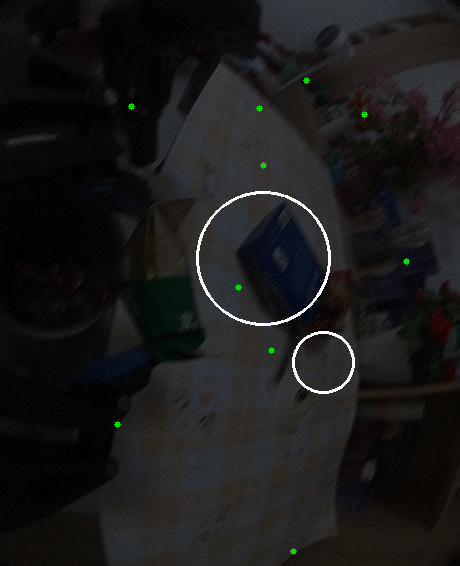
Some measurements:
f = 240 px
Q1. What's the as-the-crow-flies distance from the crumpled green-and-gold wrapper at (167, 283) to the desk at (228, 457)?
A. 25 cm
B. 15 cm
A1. A. 25 cm

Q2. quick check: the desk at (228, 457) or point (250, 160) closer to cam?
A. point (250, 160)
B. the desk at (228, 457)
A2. B. the desk at (228, 457)

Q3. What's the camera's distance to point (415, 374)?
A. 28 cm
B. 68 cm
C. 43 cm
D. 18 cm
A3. C. 43 cm

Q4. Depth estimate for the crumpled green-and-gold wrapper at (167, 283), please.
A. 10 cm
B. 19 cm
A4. A. 10 cm

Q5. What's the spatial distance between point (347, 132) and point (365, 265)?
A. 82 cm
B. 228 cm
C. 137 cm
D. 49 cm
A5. A. 82 cm

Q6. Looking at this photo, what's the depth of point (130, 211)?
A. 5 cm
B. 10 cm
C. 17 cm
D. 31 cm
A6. B. 10 cm

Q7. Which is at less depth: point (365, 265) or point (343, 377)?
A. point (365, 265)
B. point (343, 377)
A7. B. point (343, 377)

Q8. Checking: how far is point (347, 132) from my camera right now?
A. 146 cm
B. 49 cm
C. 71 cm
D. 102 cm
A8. D. 102 cm

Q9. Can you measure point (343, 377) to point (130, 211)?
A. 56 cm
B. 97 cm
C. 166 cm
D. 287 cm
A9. A. 56 cm

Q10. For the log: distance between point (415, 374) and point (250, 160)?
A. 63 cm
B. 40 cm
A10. A. 63 cm

